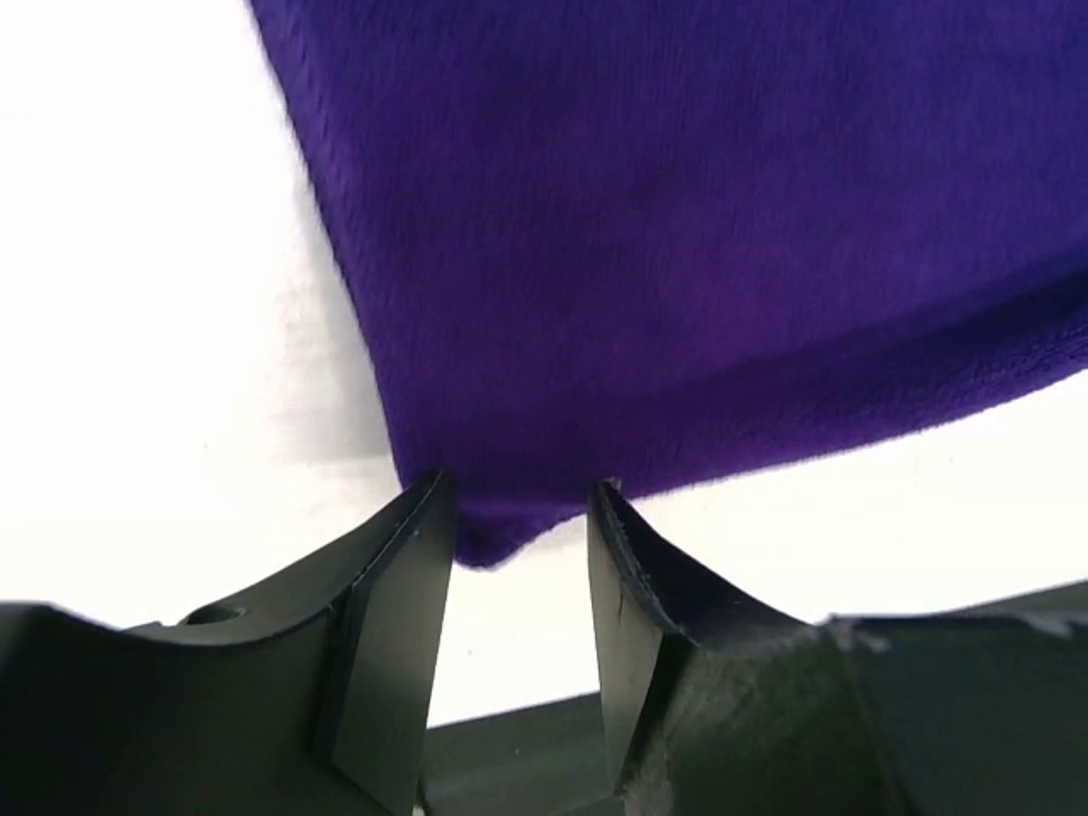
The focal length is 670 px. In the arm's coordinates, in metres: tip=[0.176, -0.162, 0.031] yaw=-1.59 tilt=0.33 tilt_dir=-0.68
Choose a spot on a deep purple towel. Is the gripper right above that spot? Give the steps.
Deep purple towel: pixel (658, 245)
Spot straight below the gripper: (510, 460)
Gap right in the image ≈ 0.031 m
Gap up in the image ≈ 0.050 m
Image right, in the arm's axes = (cos(yaw), sin(yaw)) = (cos(-1.59), sin(-1.59)) = (-0.019, -1.000)
Image up, in the arm's axes = (-sin(yaw), cos(yaw)) = (1.000, -0.019)
Move = gap right · image right + gap up · image up = 0.031 · (-0.019, -1.000) + 0.050 · (1.000, -0.019) = (0.049, -0.032) m
New position = tip + move = (0.176, -0.162) + (0.049, -0.032) = (0.225, -0.194) m
Distance to move = √(0.049² + (-0.032)²) = 0.059 m
Lined up (within 0.02 m)? 0.059 ≥ 0.02, so no
